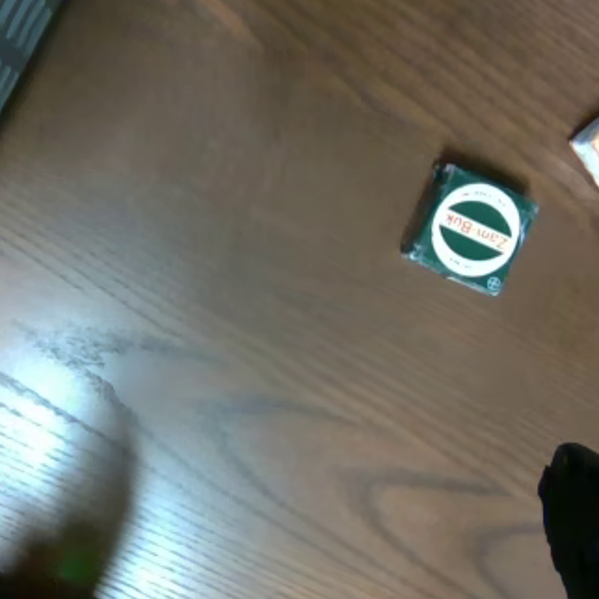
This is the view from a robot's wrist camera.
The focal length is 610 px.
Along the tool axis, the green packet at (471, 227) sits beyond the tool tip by 27 centimeters.
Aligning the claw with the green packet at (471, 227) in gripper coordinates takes 14 centimeters right and 7 centimeters down.
